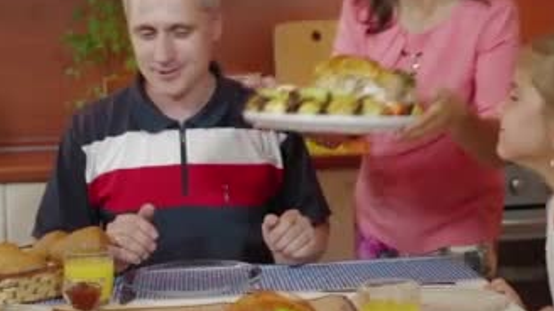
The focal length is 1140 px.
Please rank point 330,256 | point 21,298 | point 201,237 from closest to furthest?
point 21,298 → point 201,237 → point 330,256

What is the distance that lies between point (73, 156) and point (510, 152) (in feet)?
2.40

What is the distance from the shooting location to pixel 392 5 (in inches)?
79.7

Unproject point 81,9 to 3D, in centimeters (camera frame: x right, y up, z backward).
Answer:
(-58, 44, -338)

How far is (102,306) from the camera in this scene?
4.85 feet

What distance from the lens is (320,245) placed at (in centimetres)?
179

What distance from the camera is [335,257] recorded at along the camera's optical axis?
2909 mm

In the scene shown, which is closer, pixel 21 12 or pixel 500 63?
pixel 500 63

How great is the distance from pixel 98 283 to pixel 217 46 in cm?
203

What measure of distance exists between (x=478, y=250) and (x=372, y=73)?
39 centimetres

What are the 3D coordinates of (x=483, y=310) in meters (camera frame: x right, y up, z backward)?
(0.24, -0.18, -1.35)

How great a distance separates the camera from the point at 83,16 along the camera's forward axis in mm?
3386

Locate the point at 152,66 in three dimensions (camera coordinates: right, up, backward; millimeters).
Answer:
(-194, 139, -1780)

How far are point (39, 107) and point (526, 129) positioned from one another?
219 cm

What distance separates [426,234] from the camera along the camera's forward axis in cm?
194

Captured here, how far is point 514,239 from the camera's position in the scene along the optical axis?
2894 millimetres

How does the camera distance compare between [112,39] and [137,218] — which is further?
[112,39]

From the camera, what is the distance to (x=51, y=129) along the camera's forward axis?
136 inches

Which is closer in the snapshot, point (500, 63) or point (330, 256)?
point (500, 63)

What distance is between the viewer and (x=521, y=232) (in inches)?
114

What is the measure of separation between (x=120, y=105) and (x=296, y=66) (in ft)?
4.79

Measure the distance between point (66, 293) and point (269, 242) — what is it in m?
0.36

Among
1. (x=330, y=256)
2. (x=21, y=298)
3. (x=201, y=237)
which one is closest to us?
(x=21, y=298)
